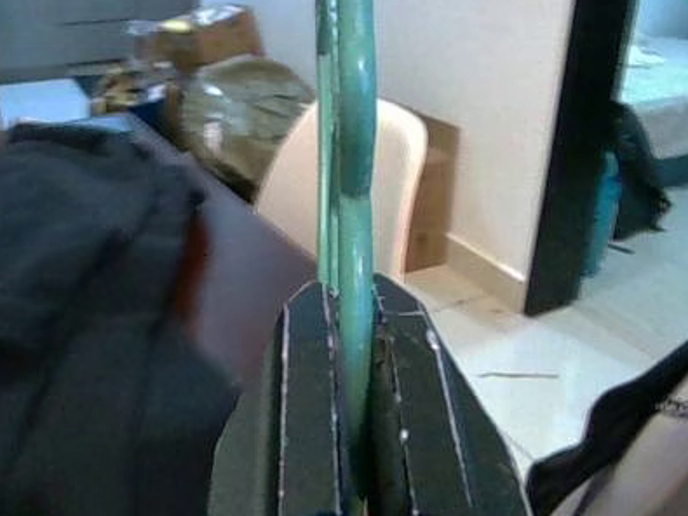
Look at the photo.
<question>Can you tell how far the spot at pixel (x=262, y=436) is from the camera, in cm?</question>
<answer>Around 7.5 cm.</answer>
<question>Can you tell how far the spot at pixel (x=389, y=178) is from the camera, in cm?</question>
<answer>Around 73.9 cm.</answer>
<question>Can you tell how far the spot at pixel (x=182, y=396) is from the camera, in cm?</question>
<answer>Around 40.6 cm.</answer>
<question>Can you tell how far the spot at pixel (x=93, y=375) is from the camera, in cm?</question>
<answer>Around 39.5 cm.</answer>
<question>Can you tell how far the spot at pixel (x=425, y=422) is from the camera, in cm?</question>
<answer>Around 7.6 cm.</answer>
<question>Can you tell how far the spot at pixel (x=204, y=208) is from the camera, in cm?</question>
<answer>Around 69.5 cm.</answer>
